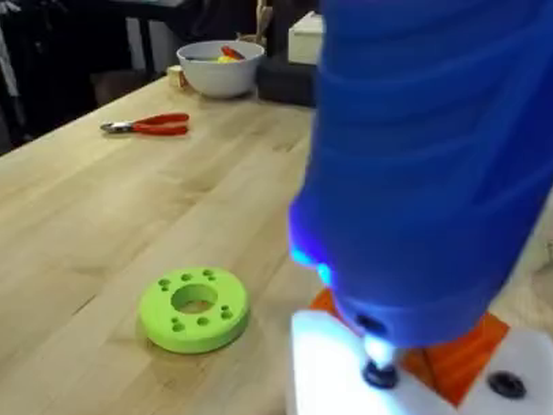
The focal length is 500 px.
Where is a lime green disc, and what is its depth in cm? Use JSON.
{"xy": [195, 301], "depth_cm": 42.5}
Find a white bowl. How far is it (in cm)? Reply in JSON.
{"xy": [222, 80], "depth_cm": 83.4}
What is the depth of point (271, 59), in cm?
84.9
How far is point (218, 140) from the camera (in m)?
0.723
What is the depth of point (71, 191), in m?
0.605
